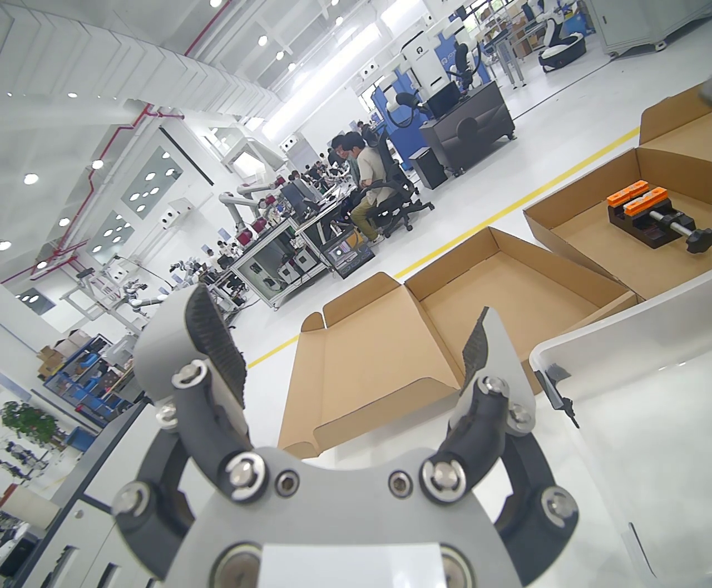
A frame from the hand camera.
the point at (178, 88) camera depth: 4.409 m
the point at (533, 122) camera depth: 2.885 m
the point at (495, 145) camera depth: 3.157 m
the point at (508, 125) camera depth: 2.803 m
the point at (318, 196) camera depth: 3.784 m
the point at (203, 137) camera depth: 5.931 m
